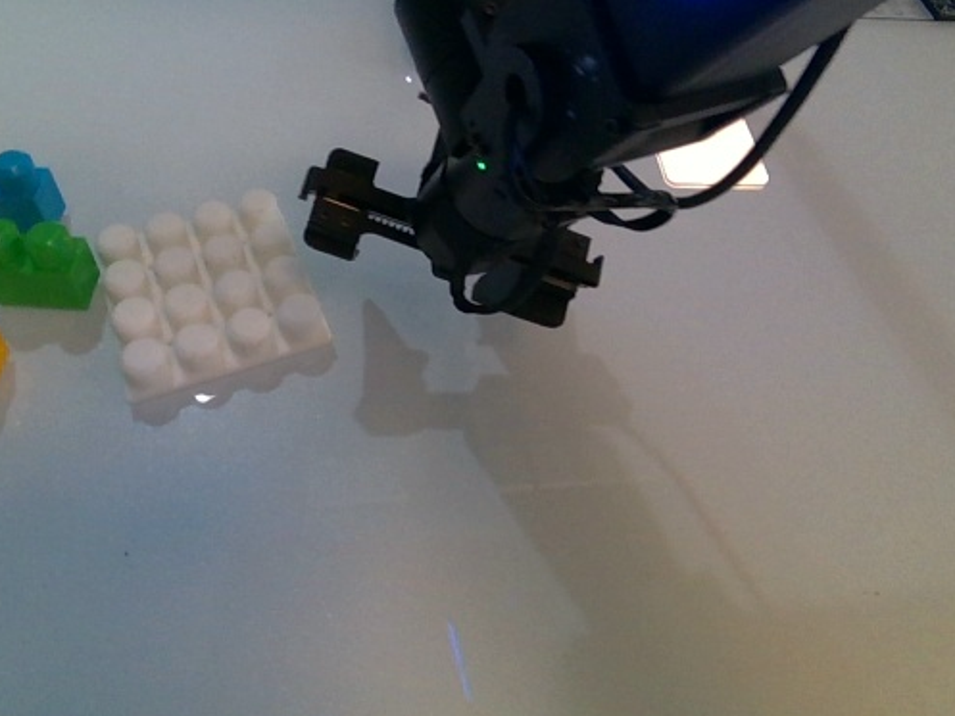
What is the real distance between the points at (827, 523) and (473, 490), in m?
0.21
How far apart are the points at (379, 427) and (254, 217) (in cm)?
17.4
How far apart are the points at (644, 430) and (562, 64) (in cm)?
29.6
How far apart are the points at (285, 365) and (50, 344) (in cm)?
15.8
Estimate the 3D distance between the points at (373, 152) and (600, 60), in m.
0.23
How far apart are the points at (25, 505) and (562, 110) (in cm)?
37.1
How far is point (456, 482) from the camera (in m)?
0.43
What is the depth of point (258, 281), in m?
0.49
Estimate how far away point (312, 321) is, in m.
0.47
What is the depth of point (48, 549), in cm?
40.5
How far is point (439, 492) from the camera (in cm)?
42.9
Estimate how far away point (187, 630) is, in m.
0.38
